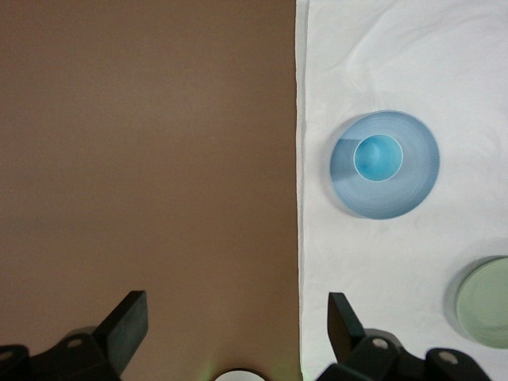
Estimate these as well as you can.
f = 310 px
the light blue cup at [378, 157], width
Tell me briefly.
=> Best guess: 3.5 inches.
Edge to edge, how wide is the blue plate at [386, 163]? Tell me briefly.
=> Best guess: 7.8 inches.
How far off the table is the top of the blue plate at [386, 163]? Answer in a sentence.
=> Its top is 0.6 inches up.
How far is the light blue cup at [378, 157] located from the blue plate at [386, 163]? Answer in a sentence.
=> That's roughly 0.7 inches.
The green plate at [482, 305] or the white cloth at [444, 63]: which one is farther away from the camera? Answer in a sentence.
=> The green plate is the more distant one.
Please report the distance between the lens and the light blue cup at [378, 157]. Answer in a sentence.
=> The camera is 22.2 inches from the light blue cup at [378, 157].
